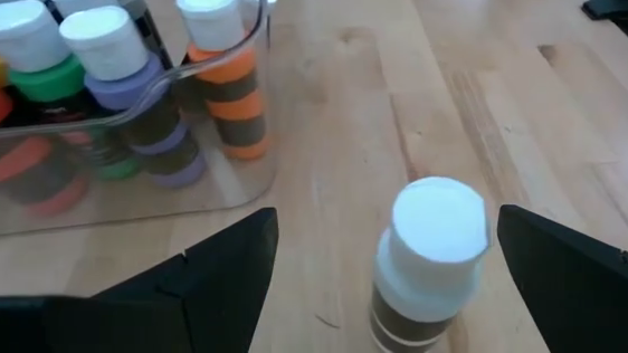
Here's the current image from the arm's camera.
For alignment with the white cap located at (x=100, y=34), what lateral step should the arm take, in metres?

Probably 0.116 metres left.

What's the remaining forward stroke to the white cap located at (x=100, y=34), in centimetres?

Estimated 6.1 centimetres.

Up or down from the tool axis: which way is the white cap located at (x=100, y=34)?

It's up in the gripper's frame.

